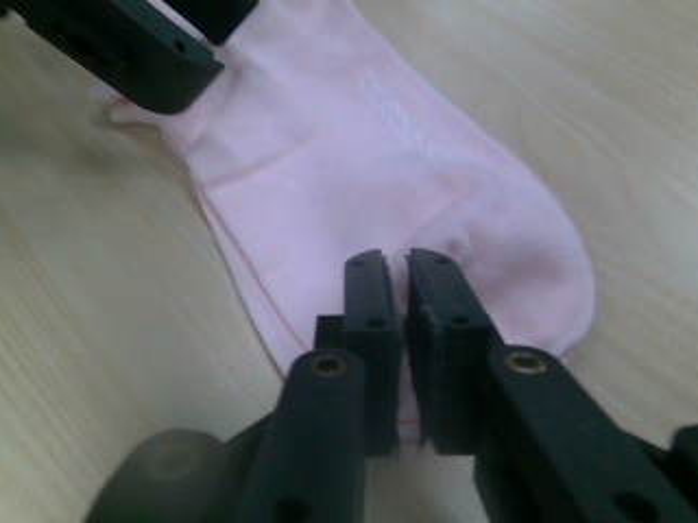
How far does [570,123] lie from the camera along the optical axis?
0.519 feet

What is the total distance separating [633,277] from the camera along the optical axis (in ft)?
0.43

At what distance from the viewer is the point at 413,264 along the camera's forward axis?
94 mm

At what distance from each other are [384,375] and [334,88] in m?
0.12

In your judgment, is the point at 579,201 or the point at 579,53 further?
the point at 579,53

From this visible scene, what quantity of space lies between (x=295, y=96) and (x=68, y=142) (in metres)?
0.07

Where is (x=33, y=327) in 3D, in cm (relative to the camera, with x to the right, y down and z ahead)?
(-8.0, 1.7, 12.1)

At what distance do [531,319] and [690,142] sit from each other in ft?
0.34

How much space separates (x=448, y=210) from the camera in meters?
0.12

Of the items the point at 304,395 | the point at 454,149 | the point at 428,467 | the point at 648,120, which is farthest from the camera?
the point at 648,120

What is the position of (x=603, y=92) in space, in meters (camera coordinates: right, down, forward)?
(0.090, -0.060, 0.166)

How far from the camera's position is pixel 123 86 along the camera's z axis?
122 mm

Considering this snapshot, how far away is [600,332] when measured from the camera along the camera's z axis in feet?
0.38

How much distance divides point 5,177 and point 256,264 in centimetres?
9.2

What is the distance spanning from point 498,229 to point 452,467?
55 millimetres

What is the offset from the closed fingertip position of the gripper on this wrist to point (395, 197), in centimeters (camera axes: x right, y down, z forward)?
(0.2, -2.3, 1.2)

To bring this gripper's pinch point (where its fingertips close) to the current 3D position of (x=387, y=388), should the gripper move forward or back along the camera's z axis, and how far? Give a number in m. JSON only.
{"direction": "back", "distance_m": 0.038}

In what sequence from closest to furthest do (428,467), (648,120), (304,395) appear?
(304,395) < (428,467) < (648,120)

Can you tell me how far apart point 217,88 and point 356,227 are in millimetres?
77

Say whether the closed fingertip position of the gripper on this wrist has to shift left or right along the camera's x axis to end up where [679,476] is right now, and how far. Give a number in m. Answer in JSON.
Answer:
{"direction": "right", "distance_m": 0.027}

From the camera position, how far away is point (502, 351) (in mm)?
70

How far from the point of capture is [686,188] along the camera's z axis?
0.478 ft

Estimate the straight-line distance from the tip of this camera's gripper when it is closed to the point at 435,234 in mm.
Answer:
17

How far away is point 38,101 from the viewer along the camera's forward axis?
16.0cm

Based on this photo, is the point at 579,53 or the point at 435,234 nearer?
the point at 435,234

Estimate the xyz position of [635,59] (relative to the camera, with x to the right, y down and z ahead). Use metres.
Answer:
(0.107, -0.076, 0.175)

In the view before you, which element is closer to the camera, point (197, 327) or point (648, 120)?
point (197, 327)
